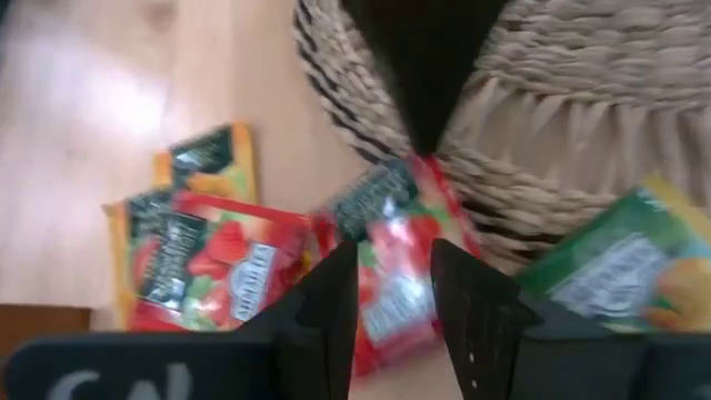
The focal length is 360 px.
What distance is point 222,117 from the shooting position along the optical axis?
0.690ft

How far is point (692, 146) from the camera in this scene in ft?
0.40

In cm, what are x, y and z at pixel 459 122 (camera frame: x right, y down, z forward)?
(4.4, -3.2, 15.1)

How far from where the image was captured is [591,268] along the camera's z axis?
0.378ft

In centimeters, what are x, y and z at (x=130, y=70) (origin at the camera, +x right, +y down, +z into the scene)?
(-16.3, -9.4, 26.1)

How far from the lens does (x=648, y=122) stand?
0.13 meters

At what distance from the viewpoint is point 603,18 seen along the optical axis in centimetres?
14.4

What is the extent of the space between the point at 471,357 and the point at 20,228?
30.7cm

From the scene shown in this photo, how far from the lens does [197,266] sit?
0.16 m

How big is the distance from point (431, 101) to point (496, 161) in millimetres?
44

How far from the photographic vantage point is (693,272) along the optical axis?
0.350 feet

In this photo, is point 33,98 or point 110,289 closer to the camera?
point 110,289

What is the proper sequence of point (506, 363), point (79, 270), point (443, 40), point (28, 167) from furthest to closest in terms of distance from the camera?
point (28, 167)
point (79, 270)
point (443, 40)
point (506, 363)

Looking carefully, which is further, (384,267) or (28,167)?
(28,167)

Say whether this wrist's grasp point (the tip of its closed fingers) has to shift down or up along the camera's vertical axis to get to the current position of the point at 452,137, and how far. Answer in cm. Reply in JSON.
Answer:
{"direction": "up", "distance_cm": 4.4}

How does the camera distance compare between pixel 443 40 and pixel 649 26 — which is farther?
pixel 649 26

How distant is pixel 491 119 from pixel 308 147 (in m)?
0.09

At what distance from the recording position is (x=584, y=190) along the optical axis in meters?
0.13

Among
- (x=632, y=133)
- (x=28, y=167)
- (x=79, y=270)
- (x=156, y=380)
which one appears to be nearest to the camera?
(x=156, y=380)

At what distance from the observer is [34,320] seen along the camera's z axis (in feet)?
0.56

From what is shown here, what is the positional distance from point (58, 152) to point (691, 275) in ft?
1.17

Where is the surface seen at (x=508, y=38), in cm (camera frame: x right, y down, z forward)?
(6.6, -6.9, 15.3)

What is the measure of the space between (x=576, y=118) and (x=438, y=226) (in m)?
0.07

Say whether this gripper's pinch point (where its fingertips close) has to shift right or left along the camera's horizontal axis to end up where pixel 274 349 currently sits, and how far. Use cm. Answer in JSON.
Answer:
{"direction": "left", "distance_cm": 2.1}

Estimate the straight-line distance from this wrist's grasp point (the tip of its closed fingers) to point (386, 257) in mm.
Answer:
23

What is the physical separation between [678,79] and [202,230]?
200mm

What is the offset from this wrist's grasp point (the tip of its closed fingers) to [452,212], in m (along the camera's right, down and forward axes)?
(0.025, -0.014, 0.020)
